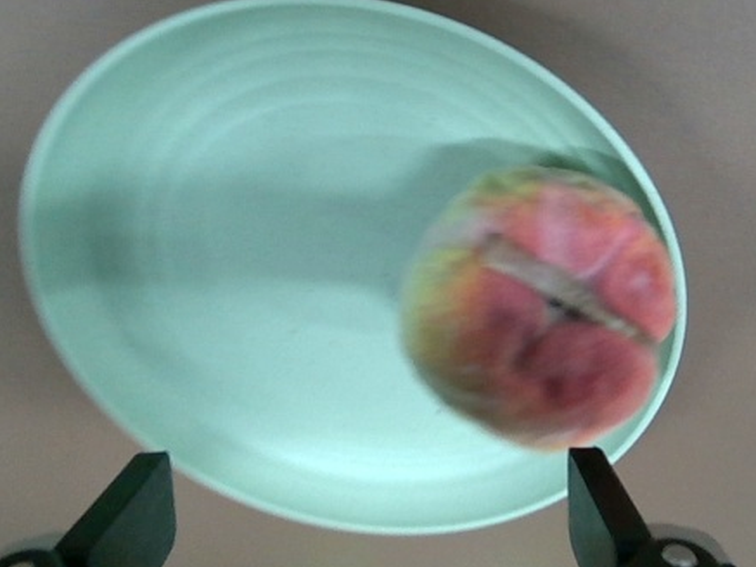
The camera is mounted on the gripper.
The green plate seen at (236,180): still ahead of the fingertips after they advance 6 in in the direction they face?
Nope.
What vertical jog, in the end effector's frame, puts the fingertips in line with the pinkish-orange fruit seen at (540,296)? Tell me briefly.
You'd move 34 mm up.
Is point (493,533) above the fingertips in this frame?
Nope.
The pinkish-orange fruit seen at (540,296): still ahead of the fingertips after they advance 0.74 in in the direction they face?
Yep.
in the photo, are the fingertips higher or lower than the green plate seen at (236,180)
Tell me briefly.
The fingertips are lower in the photo.
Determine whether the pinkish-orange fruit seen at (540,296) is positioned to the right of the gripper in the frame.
Yep.
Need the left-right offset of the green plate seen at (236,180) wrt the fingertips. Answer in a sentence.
The lateral move that lines the hand up with the green plate seen at (236,180) is 51 mm to the left.
